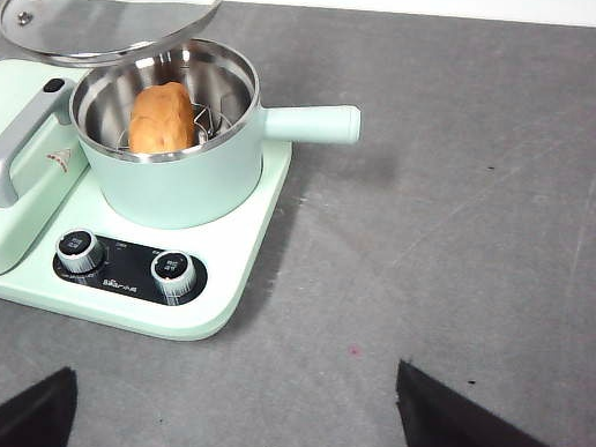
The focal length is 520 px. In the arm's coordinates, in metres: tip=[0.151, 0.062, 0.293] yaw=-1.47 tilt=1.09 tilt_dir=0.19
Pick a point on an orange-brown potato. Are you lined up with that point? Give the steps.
Orange-brown potato: at (162, 117)
Where the gripper would land, going straight down: below the image
Error right in the image ≈ -0.079 m
Error up in the image ≈ 0.294 m
Image right, in the arm's axes = (cos(yaw), sin(yaw)) = (cos(-1.47), sin(-1.47)) = (0.101, -0.995)
Image up, in the arm's axes = (-sin(yaw), cos(yaw)) = (0.995, 0.101)
Move = error right · image right + error up · image up = -0.079 · (0.101, -0.995) + 0.294 · (0.995, 0.101) = (0.285, 0.108) m
New position = tip + move = (0.151, 0.062) + (0.285, 0.108) = (0.436, 0.170) m
Length of the move = √(0.285² + 0.108²) = 0.305 m
Lined up (within 0.02 m)? 0.305 ≥ 0.02, so no
